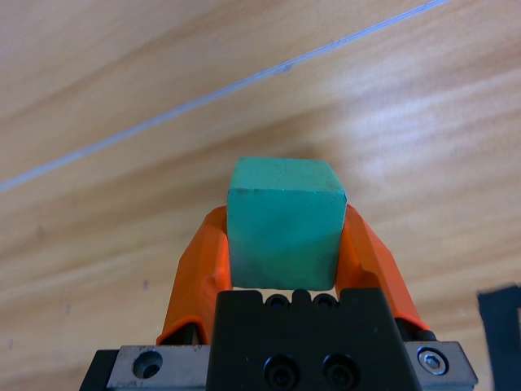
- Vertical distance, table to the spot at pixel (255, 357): 10.9 cm.
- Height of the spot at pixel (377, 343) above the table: 10.4 cm.
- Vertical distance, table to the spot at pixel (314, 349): 10.6 cm.
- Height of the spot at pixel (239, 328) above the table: 10.3 cm.
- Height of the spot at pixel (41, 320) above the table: 0.0 cm.
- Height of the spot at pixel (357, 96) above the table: 0.0 cm.
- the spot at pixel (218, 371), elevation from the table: 11.3 cm.
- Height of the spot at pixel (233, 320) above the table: 10.1 cm.
